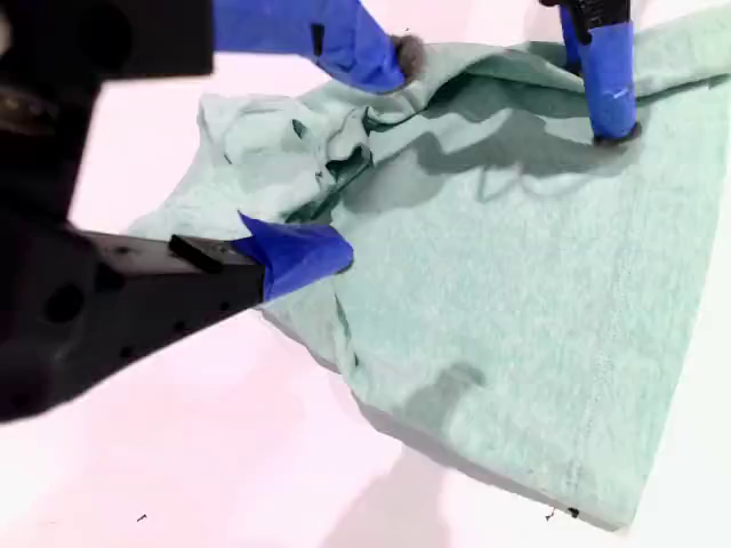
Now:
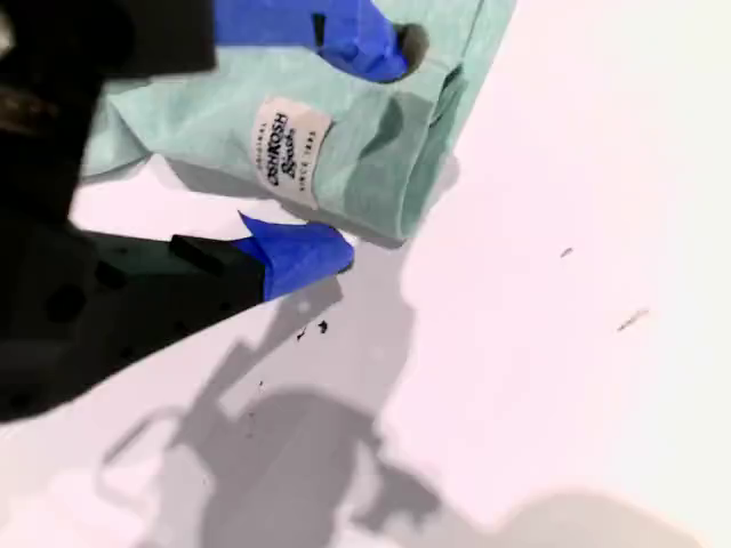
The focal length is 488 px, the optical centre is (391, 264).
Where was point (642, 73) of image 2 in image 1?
out of view
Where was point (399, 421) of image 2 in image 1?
out of view
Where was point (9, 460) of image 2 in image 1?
out of view
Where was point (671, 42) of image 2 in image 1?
out of view
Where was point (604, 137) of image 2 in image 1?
out of view
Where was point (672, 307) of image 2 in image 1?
out of view
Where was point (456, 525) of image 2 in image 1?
out of view
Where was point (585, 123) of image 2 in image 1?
out of view
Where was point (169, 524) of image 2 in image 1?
out of view
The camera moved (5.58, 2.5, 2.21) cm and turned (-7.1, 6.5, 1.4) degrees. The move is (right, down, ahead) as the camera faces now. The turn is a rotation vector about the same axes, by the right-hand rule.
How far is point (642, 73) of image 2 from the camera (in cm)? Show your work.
Match in image 1: out of view, so can't triangulate
Depth by eye ~ 12.3 cm
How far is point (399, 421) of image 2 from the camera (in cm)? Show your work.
Match in image 1: out of view, so can't triangulate
Depth by eye ~ 11.7 cm
